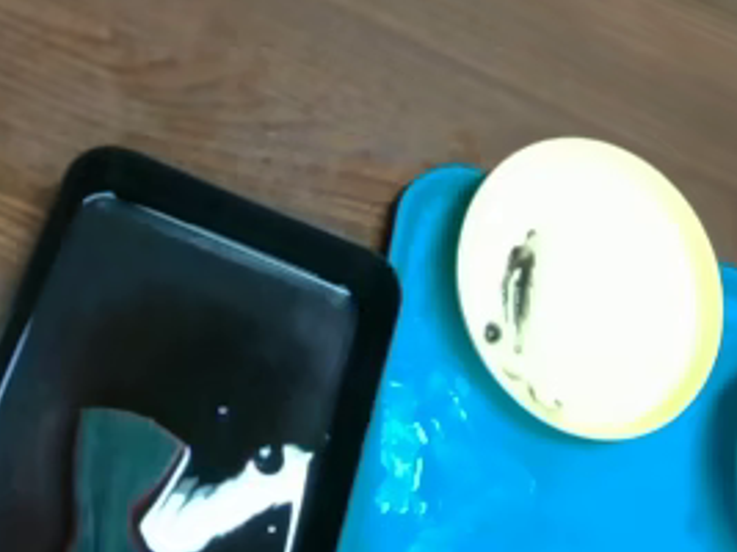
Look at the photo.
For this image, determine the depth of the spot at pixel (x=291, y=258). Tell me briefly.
The depth is 50.4 cm.
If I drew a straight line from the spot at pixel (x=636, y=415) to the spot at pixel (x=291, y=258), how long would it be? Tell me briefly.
Somewhere around 23.6 cm.
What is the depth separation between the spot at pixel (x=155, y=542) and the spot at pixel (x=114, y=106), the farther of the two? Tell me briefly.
I'd say 6.8 cm.
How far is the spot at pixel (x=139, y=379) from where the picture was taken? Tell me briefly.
Depth: 45.6 cm.
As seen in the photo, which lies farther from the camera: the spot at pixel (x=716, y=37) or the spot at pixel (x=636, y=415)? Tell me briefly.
That's the spot at pixel (x=716, y=37).
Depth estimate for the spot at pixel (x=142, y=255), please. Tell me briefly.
I'd estimate 47.8 cm.
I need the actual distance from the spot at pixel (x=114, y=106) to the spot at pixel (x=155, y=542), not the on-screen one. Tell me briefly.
Around 24.0 cm, point to point.
